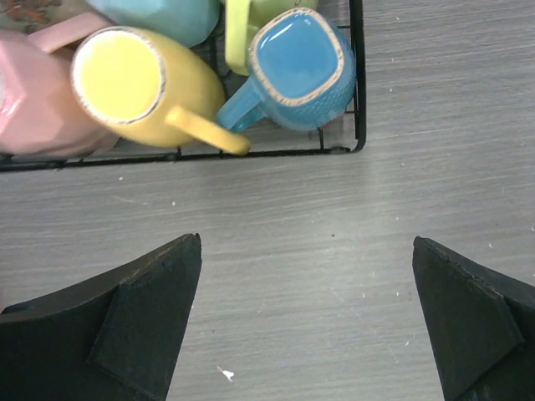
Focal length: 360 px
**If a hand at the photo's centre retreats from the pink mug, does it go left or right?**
right

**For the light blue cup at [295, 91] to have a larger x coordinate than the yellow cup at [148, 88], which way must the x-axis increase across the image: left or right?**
right

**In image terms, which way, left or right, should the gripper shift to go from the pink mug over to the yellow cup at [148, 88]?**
right

